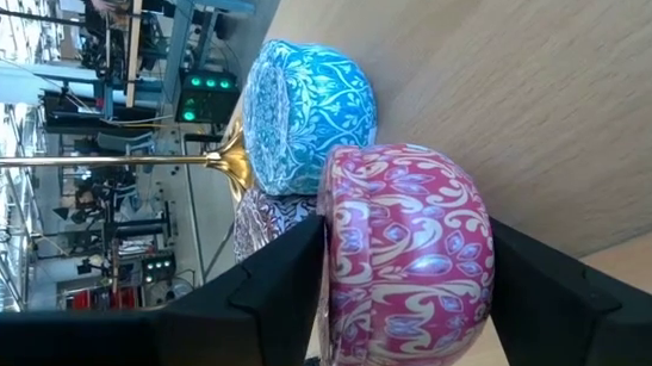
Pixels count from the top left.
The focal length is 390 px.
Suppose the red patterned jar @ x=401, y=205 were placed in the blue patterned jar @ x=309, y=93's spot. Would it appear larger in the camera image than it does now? no
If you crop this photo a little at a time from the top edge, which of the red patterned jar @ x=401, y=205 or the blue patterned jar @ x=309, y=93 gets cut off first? the blue patterned jar
